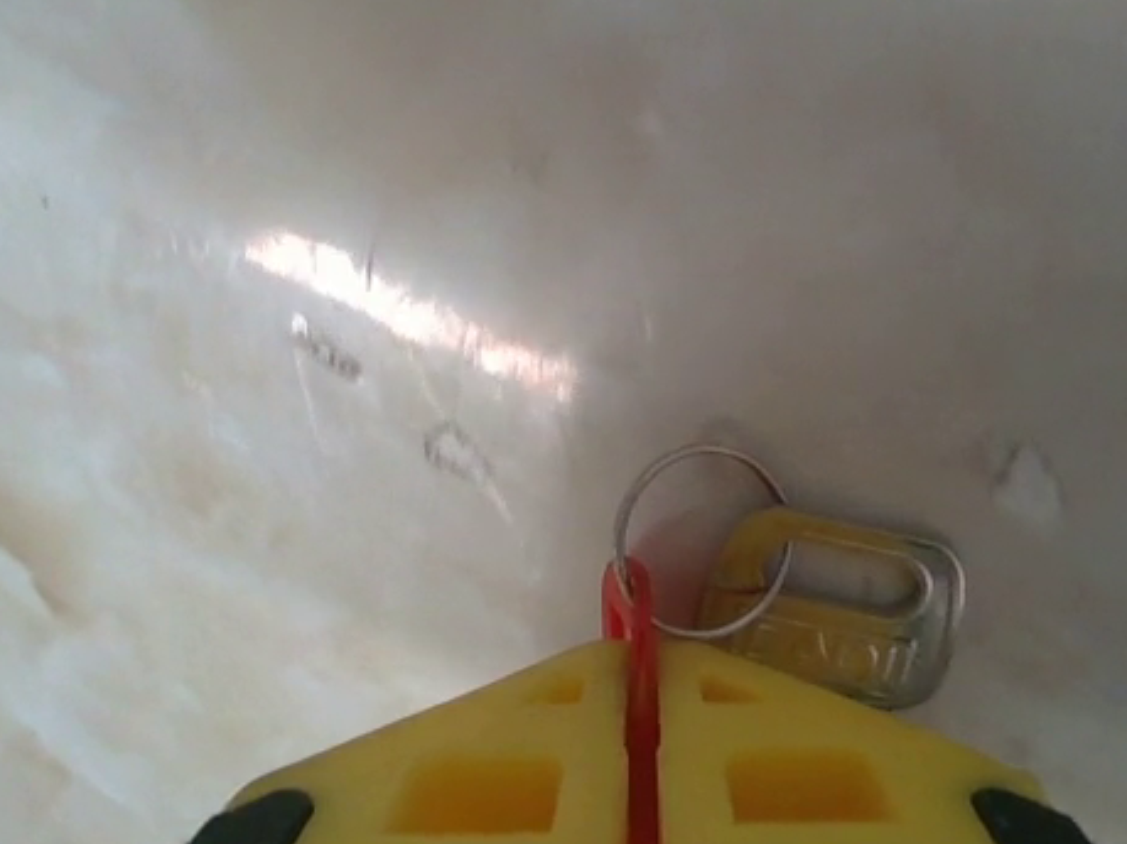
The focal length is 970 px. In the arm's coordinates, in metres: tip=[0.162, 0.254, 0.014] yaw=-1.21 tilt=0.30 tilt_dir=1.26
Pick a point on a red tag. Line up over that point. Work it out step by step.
Red tag: at (632, 604)
Where the gripper would land: (662, 648)
Error right in the picture ≈ -0.002 m
Error up in the picture ≈ 0.007 m
Picture right, in the arm's axes = (cos(yaw), sin(yaw)) = (cos(-1.21), sin(-1.21)) = (0.353, -0.936)
Picture up, in the arm's axes = (-sin(yaw), cos(yaw)) = (0.936, 0.353)
Move = error right × picture right + error up × picture up = -0.002 × (0.353, -0.936) + 0.007 × (0.936, 0.353) = (0.006, 0.004) m
Target = tip + move = (0.162, 0.254) + (0.006, 0.004) = (0.168, 0.258) m
Length of the move = √(0.006² + 0.004²) = 0.007 m
Lined up before the move (within 0.02 m)? 0.007 < 0.02, so yes
